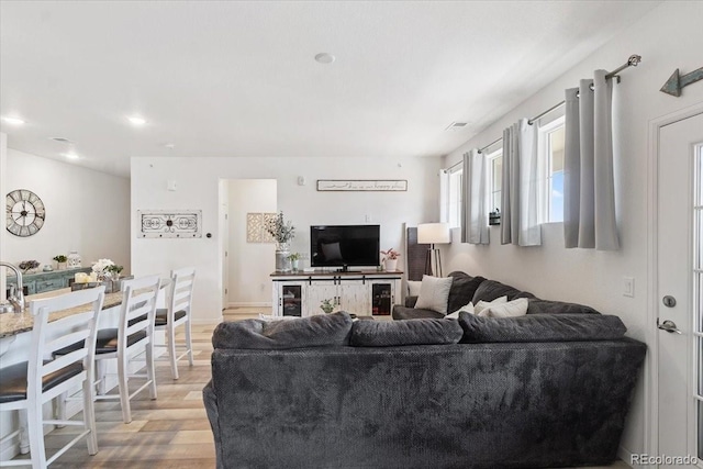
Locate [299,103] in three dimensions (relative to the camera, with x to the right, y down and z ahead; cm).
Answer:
(-50, -124, 318)

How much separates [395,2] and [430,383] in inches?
80.3

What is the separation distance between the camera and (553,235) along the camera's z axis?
107 inches

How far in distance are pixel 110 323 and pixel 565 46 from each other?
13.6 feet

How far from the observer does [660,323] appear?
5.88 feet

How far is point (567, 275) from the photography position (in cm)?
253

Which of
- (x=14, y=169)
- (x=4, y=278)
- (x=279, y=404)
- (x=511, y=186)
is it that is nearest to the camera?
(x=279, y=404)

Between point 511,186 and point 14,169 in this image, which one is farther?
point 14,169

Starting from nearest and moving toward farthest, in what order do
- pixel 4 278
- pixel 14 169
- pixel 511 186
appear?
pixel 511 186, pixel 4 278, pixel 14 169

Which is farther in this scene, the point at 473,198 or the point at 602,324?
the point at 473,198

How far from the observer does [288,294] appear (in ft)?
15.6

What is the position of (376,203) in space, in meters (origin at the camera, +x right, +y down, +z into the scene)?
(0.39, -0.49, 5.34)

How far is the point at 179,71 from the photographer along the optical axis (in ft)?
8.39

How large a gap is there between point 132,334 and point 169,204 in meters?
3.05

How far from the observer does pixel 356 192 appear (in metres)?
5.32

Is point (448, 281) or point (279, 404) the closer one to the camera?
point (279, 404)

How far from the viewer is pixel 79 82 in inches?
108

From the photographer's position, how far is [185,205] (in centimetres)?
522

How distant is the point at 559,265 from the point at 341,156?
3518mm

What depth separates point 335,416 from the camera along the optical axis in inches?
69.5

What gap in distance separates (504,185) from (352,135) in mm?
1934

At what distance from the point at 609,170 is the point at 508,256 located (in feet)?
5.03

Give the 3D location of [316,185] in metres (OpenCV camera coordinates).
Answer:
(-0.55, -0.78, 5.29)
